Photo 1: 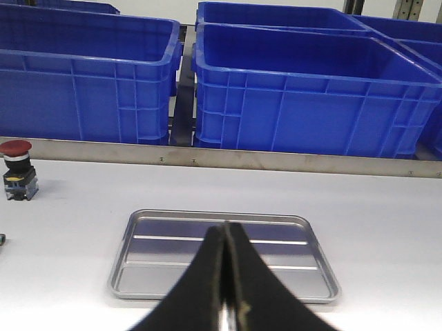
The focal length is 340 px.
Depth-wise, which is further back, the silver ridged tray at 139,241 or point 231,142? Point 231,142.
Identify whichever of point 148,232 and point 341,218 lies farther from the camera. Point 341,218.
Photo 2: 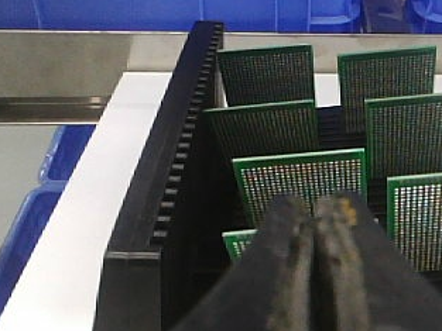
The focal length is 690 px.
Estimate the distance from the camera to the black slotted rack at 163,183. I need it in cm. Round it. About 30 cm.
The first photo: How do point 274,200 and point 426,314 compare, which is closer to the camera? Point 426,314.
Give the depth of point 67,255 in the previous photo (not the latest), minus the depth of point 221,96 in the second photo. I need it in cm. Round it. -7 cm.
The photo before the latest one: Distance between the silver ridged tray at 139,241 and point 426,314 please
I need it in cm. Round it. About 32 cm.
